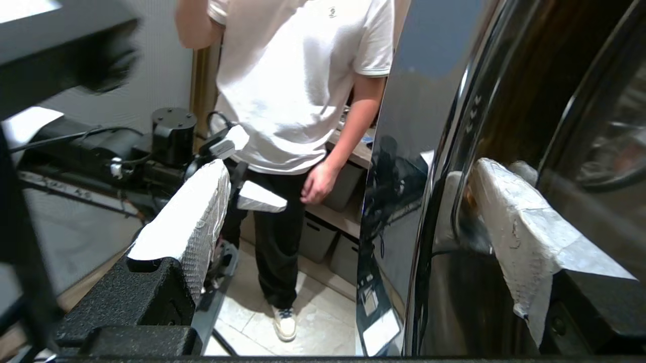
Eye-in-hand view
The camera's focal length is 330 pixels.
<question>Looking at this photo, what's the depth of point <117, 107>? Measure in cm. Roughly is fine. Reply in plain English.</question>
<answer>107 cm from the camera.</answer>
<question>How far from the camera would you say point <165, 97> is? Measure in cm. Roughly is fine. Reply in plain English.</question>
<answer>Point <165, 97> sits about 124 cm away.</answer>
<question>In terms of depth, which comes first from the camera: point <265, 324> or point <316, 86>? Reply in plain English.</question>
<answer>It looks like point <316, 86> is nearer.</answer>
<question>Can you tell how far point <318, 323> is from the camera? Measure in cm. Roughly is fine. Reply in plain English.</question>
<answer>Somewhere near 165 cm.</answer>
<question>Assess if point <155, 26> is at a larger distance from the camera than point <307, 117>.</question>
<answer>yes</answer>
